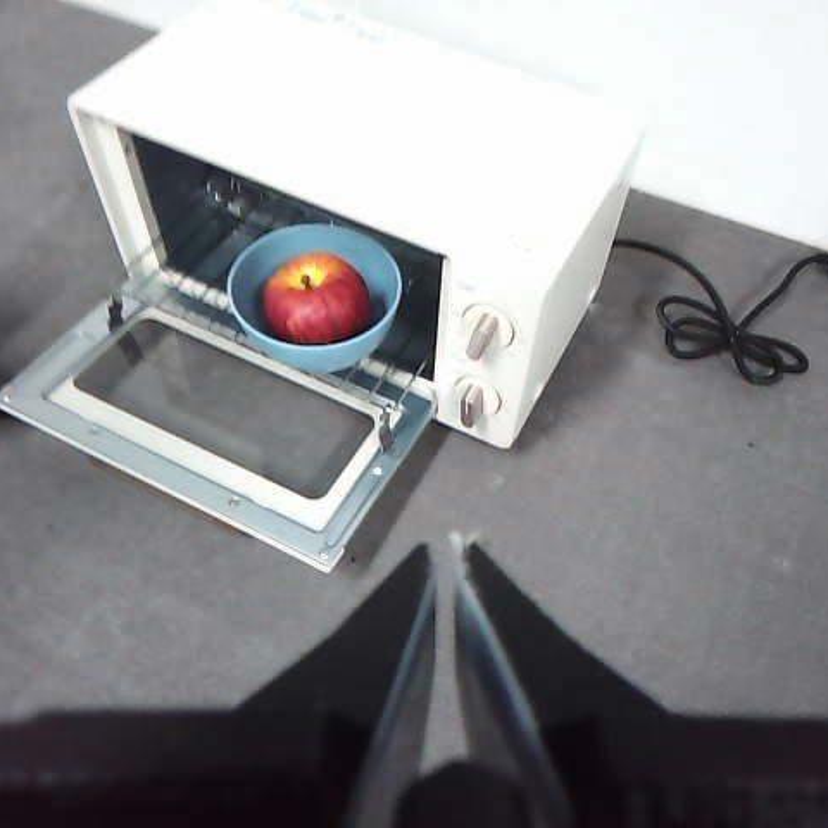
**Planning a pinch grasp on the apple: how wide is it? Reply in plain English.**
The apple measures 2.8 inches across.

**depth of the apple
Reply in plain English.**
The camera depth at the apple is 20.4 inches.

